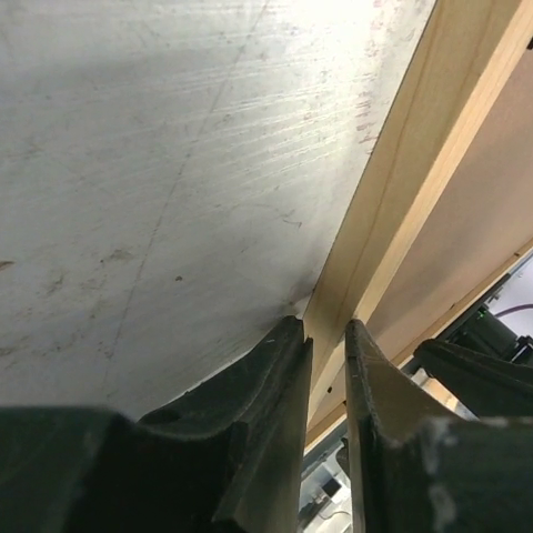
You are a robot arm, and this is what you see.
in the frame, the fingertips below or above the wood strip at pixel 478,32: below
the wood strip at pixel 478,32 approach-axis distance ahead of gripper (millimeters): 10
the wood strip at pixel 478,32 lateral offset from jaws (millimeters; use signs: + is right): 31
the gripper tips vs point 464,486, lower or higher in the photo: higher
